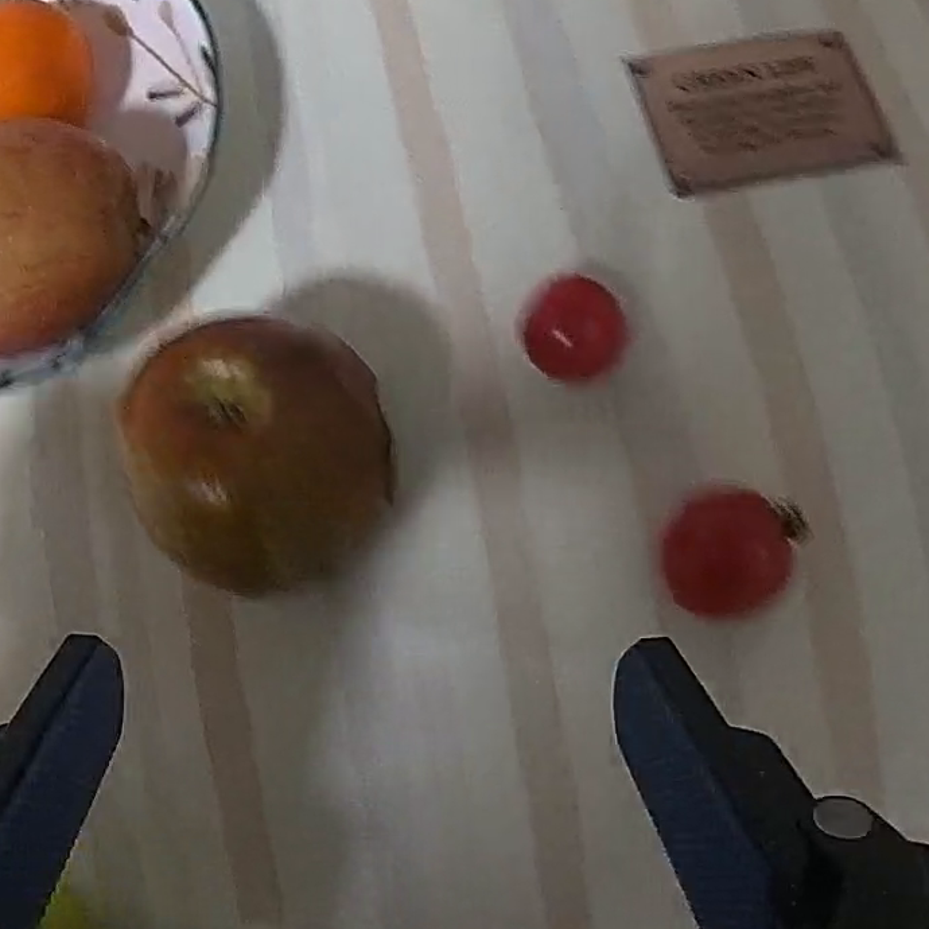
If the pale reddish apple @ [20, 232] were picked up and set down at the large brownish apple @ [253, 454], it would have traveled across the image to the right.
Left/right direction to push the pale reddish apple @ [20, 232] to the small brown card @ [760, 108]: right.
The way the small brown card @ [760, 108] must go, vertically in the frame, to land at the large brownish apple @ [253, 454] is down.
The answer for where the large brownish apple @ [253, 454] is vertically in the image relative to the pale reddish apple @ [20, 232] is down.
